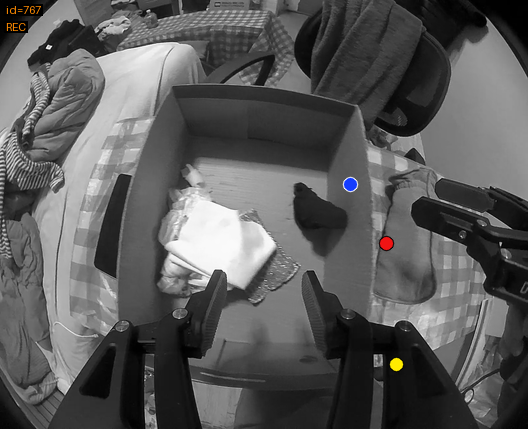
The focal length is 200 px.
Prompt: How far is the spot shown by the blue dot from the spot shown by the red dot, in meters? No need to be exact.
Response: 0.12 meters

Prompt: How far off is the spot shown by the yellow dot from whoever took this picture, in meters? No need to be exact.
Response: 0.05 meters

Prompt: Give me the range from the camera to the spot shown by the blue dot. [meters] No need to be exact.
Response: 0.21 meters

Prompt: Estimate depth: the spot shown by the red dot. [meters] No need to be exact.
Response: 0.25 meters

